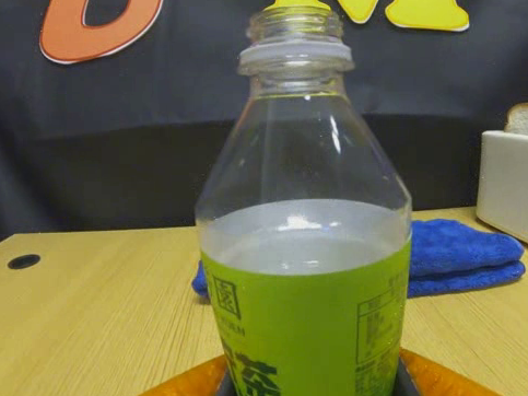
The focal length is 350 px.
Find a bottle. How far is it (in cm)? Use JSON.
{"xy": [304, 222], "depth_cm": 7.8}
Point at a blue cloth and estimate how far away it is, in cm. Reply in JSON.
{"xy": [465, 258], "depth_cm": 29.5}
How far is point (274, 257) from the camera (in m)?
0.077
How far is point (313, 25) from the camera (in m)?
0.082
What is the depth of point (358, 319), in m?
0.082
